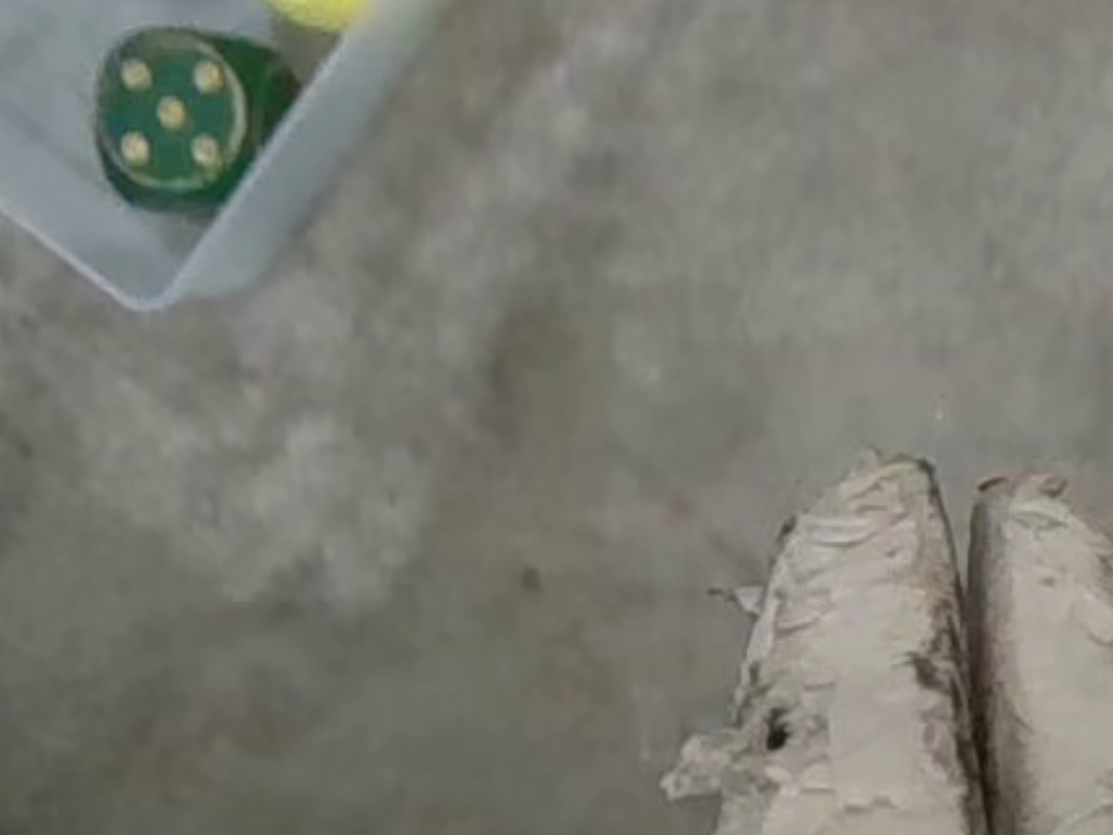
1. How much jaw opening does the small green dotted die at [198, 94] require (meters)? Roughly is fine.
0.05
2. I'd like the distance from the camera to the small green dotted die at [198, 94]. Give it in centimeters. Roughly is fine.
50
